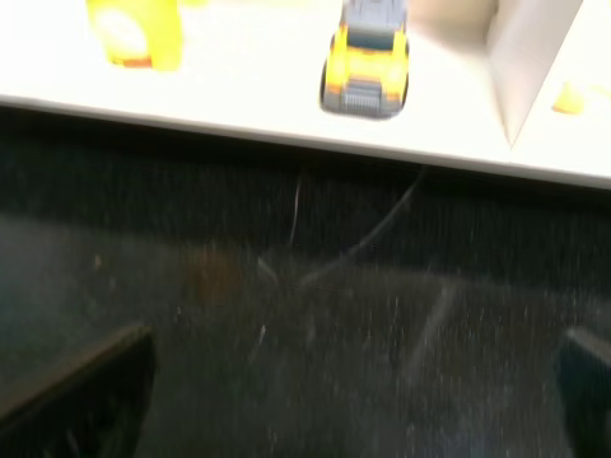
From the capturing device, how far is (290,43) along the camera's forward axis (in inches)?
14.84

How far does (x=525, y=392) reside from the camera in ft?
0.88

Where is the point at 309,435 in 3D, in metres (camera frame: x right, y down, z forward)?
(0.003, 0.125, 0.248)

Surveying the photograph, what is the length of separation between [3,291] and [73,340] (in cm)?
7.4

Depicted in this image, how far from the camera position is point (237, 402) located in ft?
0.86

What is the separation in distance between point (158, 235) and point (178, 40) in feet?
0.52

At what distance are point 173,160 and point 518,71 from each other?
0.31 metres

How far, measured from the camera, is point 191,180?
0.40 meters

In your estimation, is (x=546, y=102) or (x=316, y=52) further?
(x=316, y=52)

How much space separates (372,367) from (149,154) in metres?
0.30

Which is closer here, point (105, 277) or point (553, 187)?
point (105, 277)

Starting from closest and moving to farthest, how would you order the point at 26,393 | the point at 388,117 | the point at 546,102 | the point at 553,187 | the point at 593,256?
the point at 26,393 → the point at 546,102 → the point at 388,117 → the point at 593,256 → the point at 553,187

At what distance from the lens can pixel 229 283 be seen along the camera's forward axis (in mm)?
322

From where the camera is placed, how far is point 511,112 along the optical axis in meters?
0.29

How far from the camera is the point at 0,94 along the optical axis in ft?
1.05

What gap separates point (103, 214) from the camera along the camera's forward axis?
36.6 centimetres

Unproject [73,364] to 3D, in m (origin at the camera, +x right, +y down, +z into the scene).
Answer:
(-0.045, 0.026, 0.082)

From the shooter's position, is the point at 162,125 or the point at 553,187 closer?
the point at 162,125

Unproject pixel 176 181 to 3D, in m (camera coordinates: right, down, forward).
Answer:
(-0.120, -0.045, 0.395)

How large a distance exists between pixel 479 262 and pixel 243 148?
0.25 meters

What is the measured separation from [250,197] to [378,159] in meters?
0.14

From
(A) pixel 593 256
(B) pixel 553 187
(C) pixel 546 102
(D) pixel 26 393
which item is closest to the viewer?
(D) pixel 26 393

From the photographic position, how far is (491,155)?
0.932 feet
